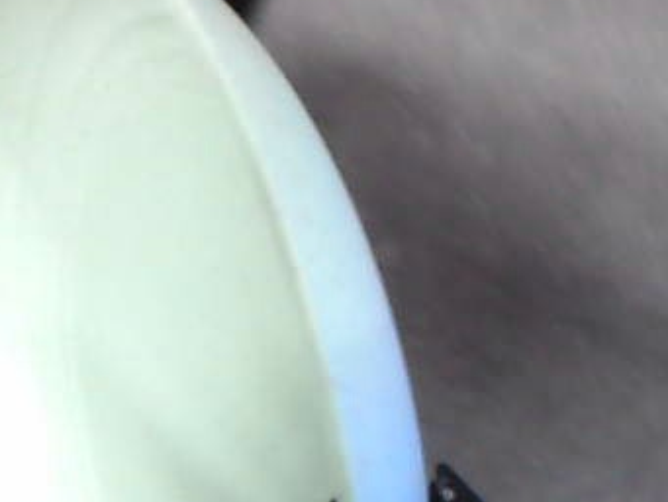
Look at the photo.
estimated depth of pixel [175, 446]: 0.194m
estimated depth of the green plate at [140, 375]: 0.202m
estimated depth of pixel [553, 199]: 0.313m
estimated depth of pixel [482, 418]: 0.306m
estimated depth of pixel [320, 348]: 0.095m
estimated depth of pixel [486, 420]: 0.305m
